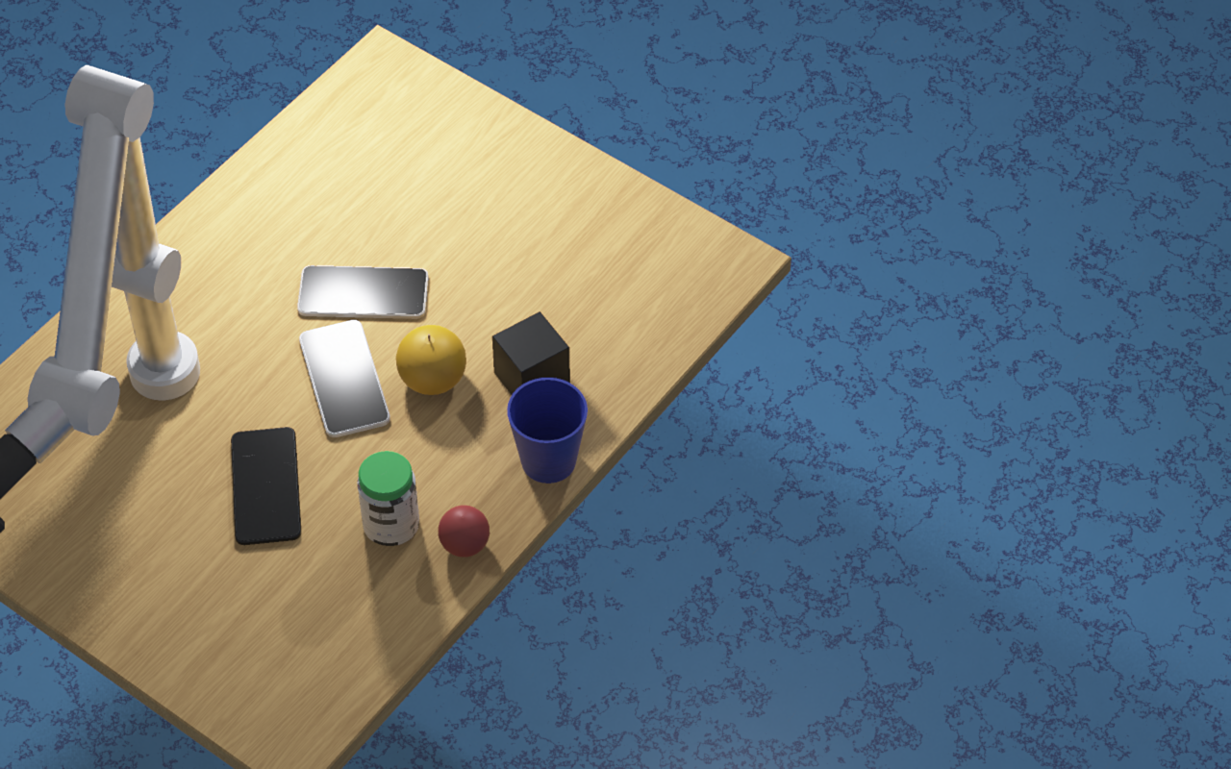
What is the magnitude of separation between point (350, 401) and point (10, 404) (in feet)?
1.280

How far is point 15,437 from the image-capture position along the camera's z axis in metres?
2.424

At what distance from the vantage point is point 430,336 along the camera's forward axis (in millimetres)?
2844

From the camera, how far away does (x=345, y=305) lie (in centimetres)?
295.3

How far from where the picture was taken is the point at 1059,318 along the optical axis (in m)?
4.149

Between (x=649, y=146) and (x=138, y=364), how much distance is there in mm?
1664

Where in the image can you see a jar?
(388, 498)

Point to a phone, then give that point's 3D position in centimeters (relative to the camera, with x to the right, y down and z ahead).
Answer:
[265,485], at (-39.0, 11.3, 280.2)

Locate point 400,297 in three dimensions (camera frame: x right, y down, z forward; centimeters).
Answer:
(-25.3, -10.3, 296.1)

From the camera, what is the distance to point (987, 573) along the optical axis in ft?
12.649

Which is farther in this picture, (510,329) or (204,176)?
(204,176)

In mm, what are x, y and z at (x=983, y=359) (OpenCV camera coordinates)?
(600, -40, 4097)

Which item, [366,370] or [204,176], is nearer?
[366,370]

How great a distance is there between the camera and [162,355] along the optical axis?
283.7cm

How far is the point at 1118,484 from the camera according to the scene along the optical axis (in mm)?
3954

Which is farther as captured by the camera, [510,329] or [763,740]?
[763,740]

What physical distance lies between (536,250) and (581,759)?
0.960m

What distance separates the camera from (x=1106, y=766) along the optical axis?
12.010 ft

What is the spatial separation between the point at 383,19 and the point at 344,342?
173.8cm
